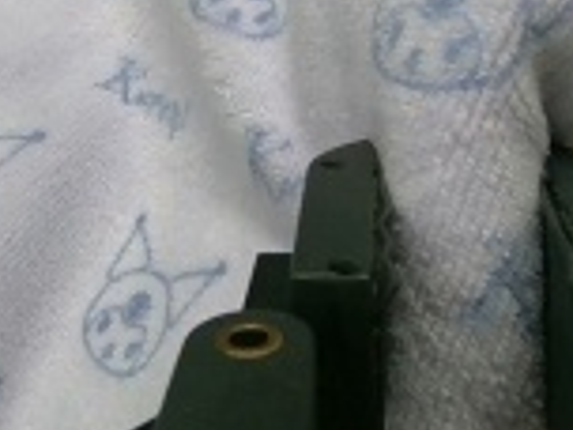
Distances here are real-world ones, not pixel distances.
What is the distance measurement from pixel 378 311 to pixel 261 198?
0.154 feet

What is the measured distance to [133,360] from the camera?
11.2cm

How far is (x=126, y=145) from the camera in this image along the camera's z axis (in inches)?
5.69

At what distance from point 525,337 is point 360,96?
36 millimetres

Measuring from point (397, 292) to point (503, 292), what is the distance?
1.2cm

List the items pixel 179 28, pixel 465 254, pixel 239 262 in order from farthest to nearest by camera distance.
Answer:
pixel 179 28 → pixel 239 262 → pixel 465 254

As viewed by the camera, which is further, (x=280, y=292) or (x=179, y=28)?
(x=179, y=28)

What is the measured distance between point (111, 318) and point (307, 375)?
5.9 cm

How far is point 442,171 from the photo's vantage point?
0.287 feet

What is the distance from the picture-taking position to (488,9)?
0.088 metres

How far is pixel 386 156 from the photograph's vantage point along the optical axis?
93 millimetres

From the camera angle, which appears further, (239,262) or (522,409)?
(239,262)

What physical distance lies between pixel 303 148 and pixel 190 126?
0.091 feet

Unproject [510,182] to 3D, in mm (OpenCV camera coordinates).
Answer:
(25, -3, 87)

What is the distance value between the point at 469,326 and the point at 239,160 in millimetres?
53

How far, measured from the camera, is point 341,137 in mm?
113

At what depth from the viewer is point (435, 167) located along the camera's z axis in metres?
0.088

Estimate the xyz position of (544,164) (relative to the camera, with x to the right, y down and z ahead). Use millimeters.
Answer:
(30, -6, 93)

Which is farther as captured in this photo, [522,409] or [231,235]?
[231,235]

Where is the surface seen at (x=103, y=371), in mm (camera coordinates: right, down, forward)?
(-24, 20, 113)

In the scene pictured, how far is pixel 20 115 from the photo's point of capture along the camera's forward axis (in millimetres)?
150

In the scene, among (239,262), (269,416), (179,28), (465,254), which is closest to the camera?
(269,416)

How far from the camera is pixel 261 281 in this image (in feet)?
0.291
